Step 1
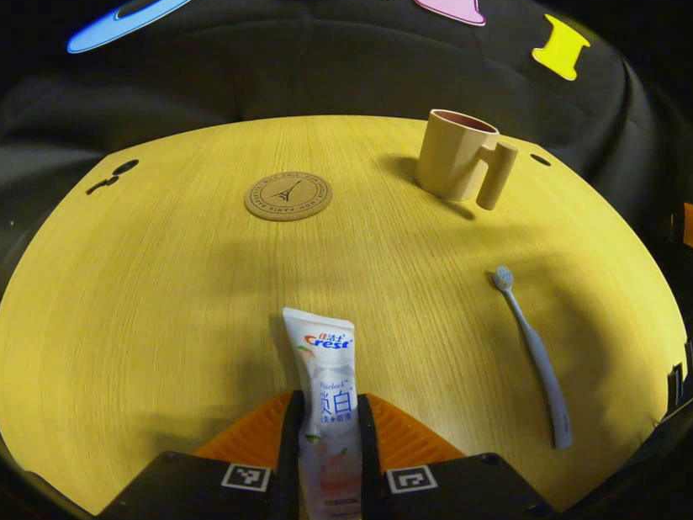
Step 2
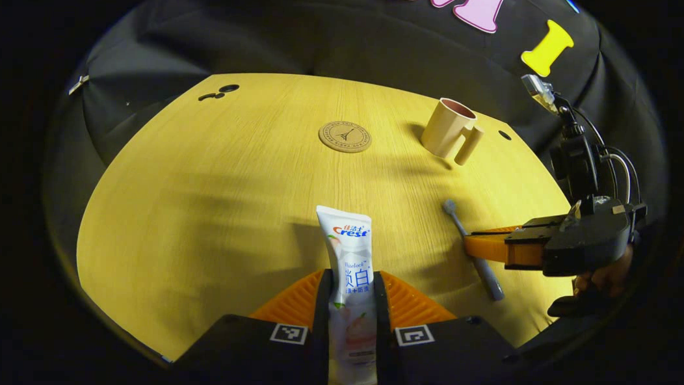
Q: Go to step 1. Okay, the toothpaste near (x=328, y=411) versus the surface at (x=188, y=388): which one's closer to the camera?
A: The toothpaste near (x=328, y=411), by the look of it.
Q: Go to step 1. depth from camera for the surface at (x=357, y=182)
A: The surface at (x=357, y=182) sits about 28.7 cm away.
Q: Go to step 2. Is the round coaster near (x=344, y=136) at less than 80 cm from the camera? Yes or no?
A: yes
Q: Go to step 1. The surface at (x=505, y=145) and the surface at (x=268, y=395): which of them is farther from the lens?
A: The surface at (x=505, y=145), by depth.
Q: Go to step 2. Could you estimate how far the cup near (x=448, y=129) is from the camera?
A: I'd say 29.9 cm.
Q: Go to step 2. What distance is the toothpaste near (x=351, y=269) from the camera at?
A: The depth is 12.8 cm.
